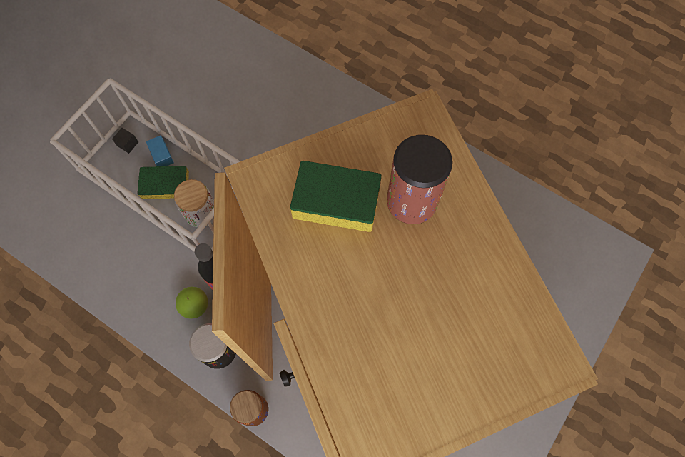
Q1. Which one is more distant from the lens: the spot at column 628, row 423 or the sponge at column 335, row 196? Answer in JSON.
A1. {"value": "spot at column 628, row 423"}

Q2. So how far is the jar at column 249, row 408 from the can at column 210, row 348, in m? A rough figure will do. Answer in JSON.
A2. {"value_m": 0.14}

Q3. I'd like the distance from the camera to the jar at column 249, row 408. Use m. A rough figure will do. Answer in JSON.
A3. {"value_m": 1.12}

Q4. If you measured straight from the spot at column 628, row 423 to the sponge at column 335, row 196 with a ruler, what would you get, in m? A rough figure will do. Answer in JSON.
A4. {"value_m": 1.70}

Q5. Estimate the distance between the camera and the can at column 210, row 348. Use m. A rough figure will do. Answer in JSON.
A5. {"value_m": 1.15}

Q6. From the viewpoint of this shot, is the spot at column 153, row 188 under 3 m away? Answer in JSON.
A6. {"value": true}

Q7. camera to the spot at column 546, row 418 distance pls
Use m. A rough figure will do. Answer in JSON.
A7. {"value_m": 1.21}

